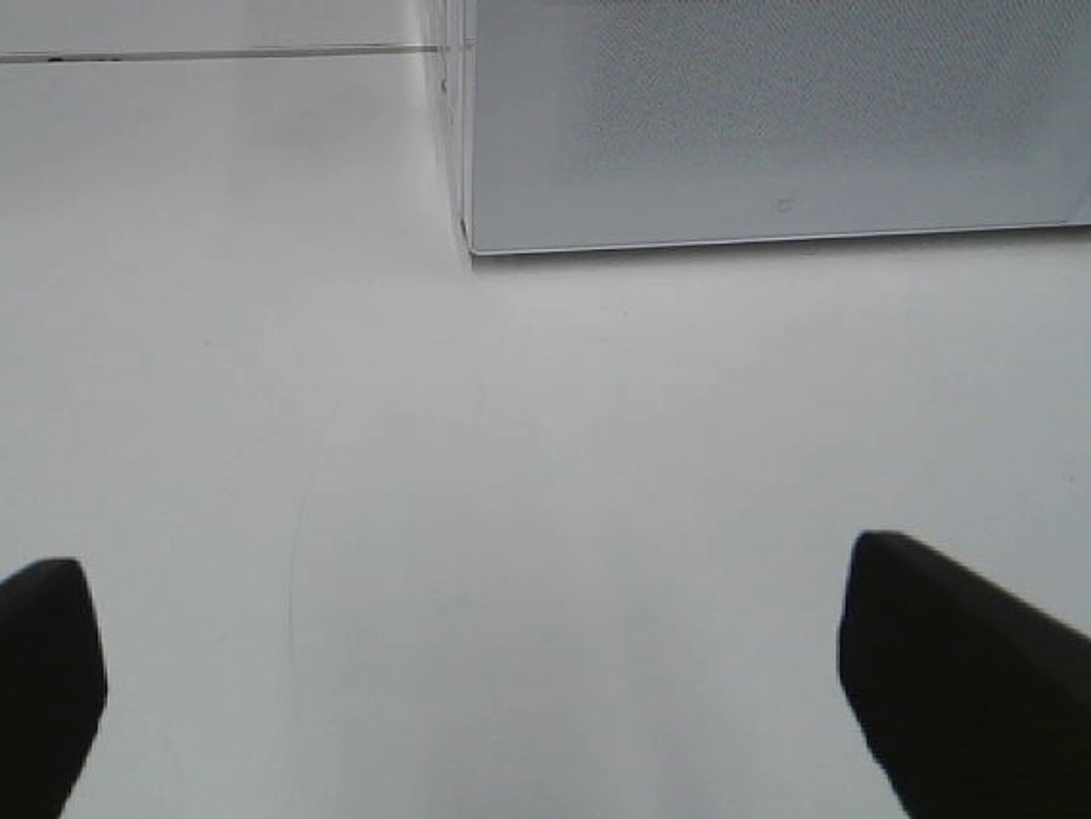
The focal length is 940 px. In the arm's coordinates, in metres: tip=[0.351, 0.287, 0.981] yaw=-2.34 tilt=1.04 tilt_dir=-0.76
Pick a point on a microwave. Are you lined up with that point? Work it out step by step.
Microwave: pixel (612, 123)
Going straight down, the gripper lands: below the image
Error right in the image ≈ 0.072 m
Error up in the image ≈ 0.365 m
Image right, in the arm's axes = (cos(yaw), sin(yaw)) = (cos(-2.34), sin(-2.34)) = (-0.696, -0.718)
Image up, in the arm's axes = (-sin(yaw), cos(yaw)) = (0.718, -0.696)
Move = error right × image right + error up × image up = 0.072 × (-0.696, -0.718) + 0.365 × (0.718, -0.696) = (0.212, -0.306) m
Target = tip + move = (0.351, 0.287) + (0.212, -0.306) = (0.563, -0.019) m
Distance to move = √(0.212² + (-0.306)²) = 0.372 m
Lined up (within 0.02 m)? 0.372 ≥ 0.02, so no
